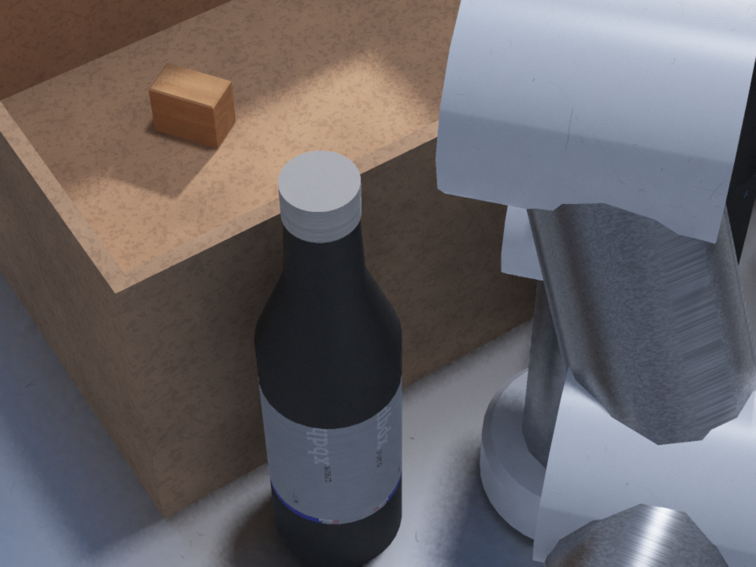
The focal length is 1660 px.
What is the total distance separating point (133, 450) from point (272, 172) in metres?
0.207

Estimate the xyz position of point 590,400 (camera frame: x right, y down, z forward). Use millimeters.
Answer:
(57, 32, 450)

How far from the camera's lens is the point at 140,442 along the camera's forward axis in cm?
74.5

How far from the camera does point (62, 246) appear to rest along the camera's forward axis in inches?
27.44

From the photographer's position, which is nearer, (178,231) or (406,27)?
(178,231)

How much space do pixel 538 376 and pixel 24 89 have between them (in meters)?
0.394

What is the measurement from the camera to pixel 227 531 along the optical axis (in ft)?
2.543

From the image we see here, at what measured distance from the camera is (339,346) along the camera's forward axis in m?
0.643

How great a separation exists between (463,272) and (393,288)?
42 mm

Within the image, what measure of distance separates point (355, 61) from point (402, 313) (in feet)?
0.785

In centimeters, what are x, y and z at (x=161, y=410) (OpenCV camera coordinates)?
(-9.4, 5.5, 71.9)

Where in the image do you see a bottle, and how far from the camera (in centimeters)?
[330,375], 64.9 centimeters

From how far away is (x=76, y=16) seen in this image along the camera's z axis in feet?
3.084

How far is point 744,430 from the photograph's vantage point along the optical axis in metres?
0.443

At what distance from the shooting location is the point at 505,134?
41.4 cm

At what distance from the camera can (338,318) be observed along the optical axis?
0.636m

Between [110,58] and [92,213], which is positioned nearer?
[92,213]

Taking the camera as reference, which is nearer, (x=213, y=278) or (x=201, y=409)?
(x=213, y=278)
